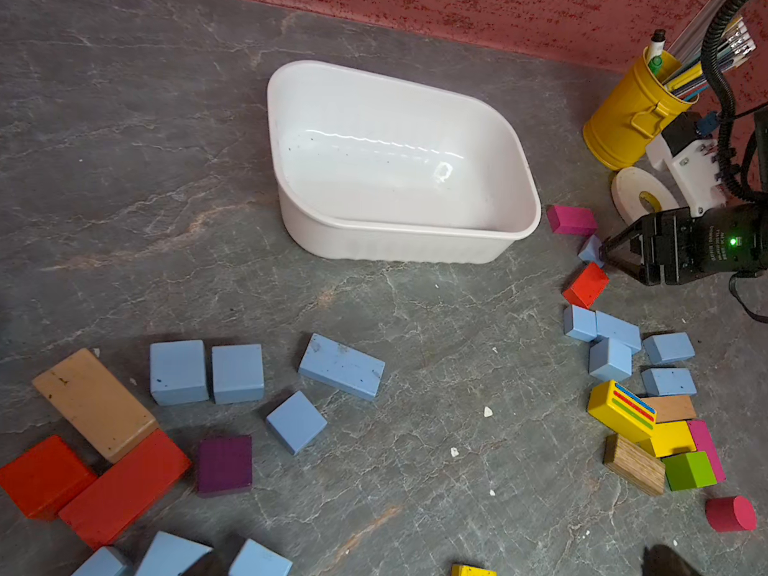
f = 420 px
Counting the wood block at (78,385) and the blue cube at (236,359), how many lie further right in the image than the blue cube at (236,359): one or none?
none
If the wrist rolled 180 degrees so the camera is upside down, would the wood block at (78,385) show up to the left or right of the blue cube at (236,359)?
right
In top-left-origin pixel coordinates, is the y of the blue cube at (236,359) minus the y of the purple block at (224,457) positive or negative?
negative
